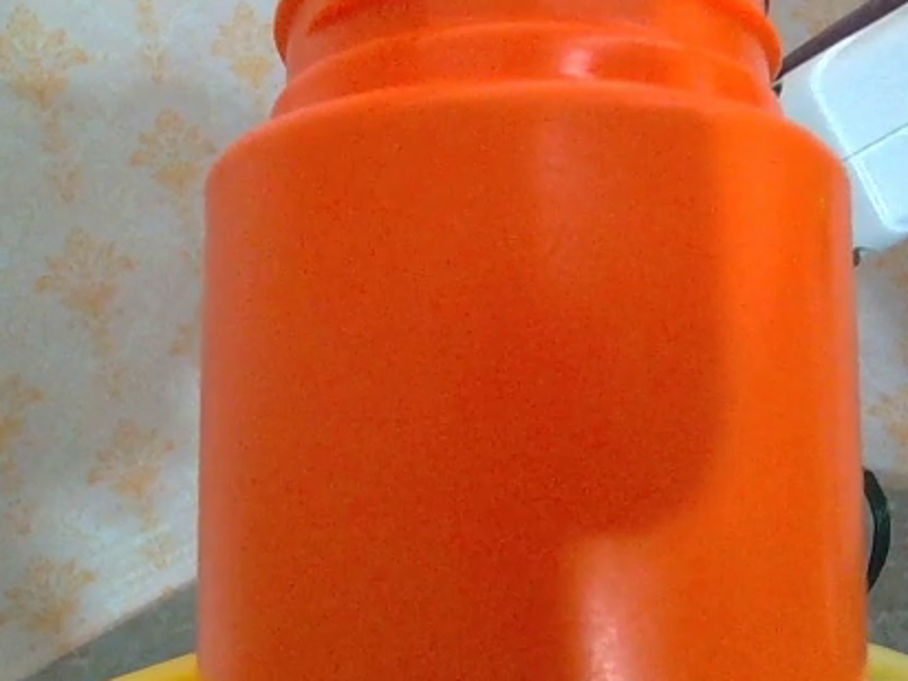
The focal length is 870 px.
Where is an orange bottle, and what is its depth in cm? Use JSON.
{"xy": [534, 422], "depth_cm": 5.1}
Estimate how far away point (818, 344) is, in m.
0.059
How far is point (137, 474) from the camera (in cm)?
56.5
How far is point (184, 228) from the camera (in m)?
0.569
